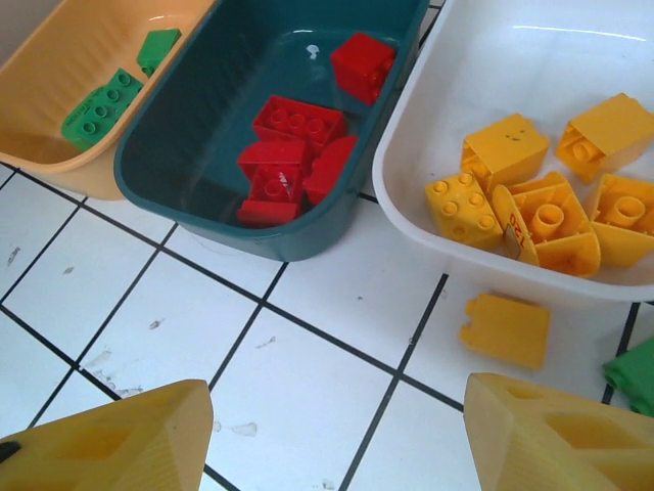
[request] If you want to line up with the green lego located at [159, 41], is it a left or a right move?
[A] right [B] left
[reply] B
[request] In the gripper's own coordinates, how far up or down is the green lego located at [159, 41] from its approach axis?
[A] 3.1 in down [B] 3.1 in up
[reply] B
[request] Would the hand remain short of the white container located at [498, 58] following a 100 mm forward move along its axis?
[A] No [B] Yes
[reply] B
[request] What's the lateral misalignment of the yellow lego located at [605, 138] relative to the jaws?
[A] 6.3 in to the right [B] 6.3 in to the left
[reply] A
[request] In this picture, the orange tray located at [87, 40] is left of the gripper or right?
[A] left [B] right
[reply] A
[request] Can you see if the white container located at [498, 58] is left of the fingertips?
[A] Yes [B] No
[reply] B
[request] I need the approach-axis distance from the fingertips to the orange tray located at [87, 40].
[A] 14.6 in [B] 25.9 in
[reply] A
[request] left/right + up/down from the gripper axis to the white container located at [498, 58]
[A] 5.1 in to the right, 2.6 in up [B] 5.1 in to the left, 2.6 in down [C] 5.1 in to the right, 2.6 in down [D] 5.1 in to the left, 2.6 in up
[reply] A
